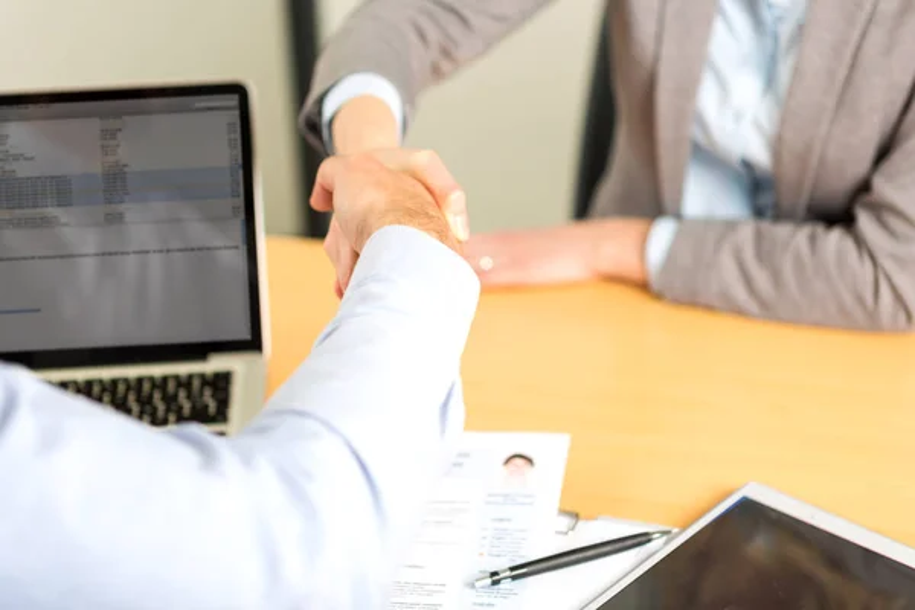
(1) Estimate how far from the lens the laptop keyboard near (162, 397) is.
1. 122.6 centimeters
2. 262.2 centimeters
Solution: 1.
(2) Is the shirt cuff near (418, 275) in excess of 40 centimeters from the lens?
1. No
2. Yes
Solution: 2.
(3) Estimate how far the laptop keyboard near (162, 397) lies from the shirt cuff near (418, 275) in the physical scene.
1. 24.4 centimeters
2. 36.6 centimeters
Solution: 2.
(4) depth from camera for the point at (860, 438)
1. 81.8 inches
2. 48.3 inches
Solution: 2.
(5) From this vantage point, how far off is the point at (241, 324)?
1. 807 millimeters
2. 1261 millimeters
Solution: 2.
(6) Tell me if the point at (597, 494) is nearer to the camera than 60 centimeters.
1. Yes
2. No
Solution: 2.
